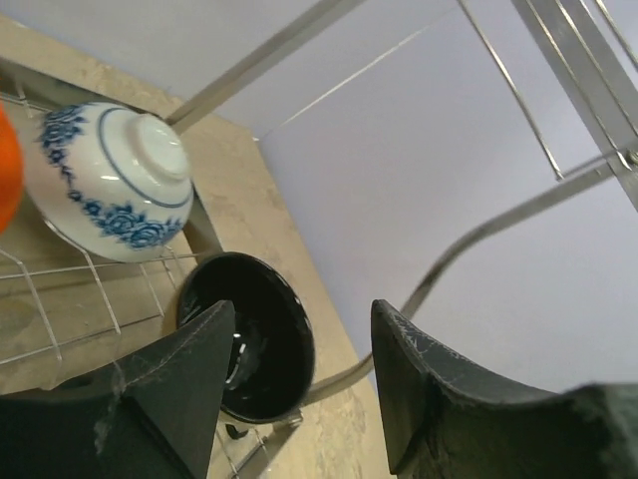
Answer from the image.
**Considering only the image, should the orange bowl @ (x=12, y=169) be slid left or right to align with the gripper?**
right

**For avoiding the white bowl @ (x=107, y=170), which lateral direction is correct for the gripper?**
right

